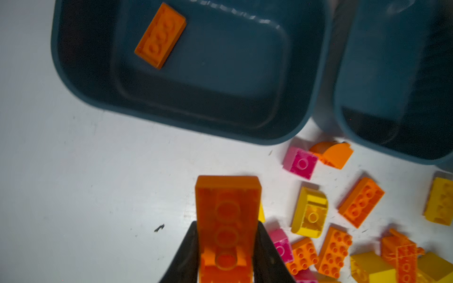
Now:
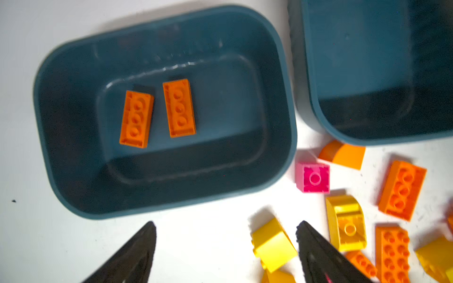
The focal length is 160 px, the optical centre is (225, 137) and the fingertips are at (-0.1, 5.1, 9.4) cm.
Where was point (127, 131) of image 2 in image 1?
[147, 44]
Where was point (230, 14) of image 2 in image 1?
out of view
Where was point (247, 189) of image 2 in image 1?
[244, 137]
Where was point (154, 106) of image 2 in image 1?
[183, 33]
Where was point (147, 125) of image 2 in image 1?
[169, 48]
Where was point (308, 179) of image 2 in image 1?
[297, 162]
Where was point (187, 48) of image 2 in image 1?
out of view
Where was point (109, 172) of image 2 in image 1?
[109, 74]
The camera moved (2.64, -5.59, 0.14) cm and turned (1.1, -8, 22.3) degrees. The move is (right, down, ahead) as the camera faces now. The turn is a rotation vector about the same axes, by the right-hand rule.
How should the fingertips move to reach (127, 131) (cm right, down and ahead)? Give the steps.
Match in image 1: (147, 44)
Lens distortion: small, but non-square pixels can throw off triangulation
Depth: about 20.5 cm
Right of the camera = (x - centre x) * depth / focal length = (127 - 225) * 20.5 / 160 = -12.6 cm
Down from the camera = (y - centre y) * depth / focal length = (131 - 137) * 20.5 / 160 = -0.8 cm
From the fingertips = (right, down, depth) - fingertips = (-12.6, -0.8, 20.5) - (-0.1, 5.1, 9.4) = (-12.5, -5.9, 11.1) cm
If I closed now, would that point be between the fingertips? no
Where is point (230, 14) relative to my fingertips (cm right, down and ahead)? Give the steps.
Match in image 1: out of view, so can't triangulate
Depth: about 14.7 cm
Right of the camera: about 0.5 cm
Down from the camera: about -10.6 cm
From the fingertips = (right, down, depth) - fingertips = (0.5, -10.6, 14.7) - (-0.1, 5.1, 9.4) = (0.6, -15.7, 5.3) cm
If I closed now, would that point be between the fingertips? no
